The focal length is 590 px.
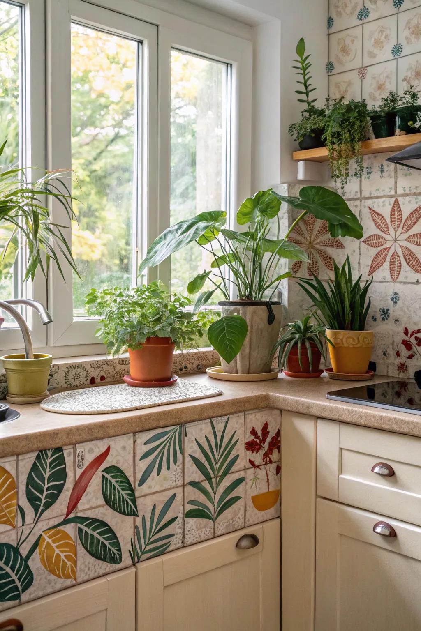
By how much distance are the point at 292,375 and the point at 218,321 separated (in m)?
0.34

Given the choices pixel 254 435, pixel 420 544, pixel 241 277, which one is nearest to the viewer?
pixel 420 544

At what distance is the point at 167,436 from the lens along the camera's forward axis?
1.37m

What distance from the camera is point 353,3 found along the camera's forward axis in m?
2.12

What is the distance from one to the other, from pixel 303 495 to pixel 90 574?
1.94 feet

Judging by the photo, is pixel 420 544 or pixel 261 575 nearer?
pixel 420 544

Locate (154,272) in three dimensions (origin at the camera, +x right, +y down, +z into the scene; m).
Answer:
(-0.19, -0.14, 1.95)

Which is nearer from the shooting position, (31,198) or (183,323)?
(31,198)

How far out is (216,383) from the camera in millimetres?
1776

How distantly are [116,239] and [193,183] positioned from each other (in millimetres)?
384

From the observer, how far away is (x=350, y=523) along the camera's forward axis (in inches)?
56.9

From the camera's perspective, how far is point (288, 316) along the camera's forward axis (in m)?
2.09

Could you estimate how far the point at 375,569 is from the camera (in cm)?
140

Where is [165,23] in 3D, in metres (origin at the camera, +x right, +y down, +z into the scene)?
(-0.15, -0.95, 1.91)

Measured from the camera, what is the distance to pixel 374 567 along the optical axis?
140 cm

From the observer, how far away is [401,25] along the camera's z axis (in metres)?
1.97

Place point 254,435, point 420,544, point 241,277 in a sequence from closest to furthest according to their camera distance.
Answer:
point 420,544 → point 254,435 → point 241,277

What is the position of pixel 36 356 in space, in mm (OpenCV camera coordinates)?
(-454, 108, 1547)

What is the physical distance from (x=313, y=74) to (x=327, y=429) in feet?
4.48

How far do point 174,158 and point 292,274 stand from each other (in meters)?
0.58

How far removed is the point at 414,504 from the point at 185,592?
568mm

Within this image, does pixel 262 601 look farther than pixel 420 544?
Yes

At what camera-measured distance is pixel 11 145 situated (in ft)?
5.33
